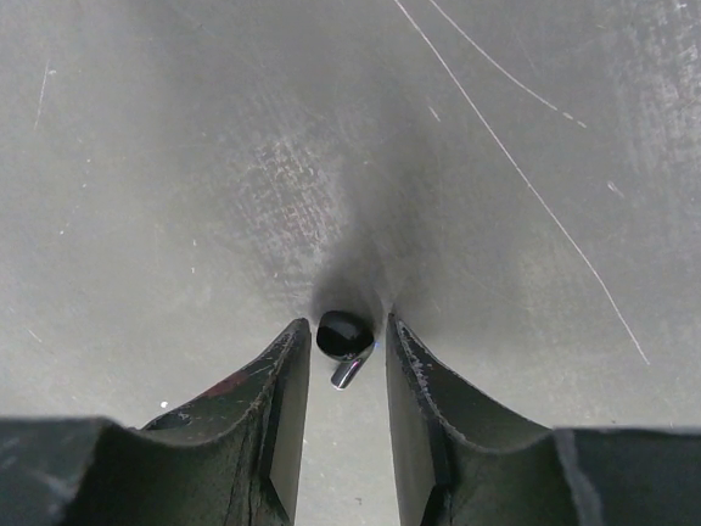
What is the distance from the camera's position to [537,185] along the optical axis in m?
0.120

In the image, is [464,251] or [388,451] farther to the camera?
[388,451]

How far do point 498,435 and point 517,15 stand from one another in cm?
9.0

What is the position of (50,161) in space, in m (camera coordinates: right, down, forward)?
(-0.097, -0.033, 0.154)

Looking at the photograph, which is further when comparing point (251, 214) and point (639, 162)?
point (251, 214)

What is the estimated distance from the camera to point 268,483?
7.7cm

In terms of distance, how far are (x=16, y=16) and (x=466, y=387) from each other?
0.155 metres

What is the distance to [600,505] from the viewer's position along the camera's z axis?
0.031 m

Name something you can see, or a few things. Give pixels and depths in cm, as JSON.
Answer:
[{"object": "desk", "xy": [153, 150], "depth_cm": 14.3}]

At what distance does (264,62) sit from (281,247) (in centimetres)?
5.3

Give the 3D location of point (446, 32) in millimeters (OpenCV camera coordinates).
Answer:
(22, -53, 110)

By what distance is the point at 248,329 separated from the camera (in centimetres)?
16.6

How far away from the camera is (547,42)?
10.5 cm

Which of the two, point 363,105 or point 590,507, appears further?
point 363,105

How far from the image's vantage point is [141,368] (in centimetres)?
18.9

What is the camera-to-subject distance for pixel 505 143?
0.118 m

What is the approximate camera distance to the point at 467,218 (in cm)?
12.9
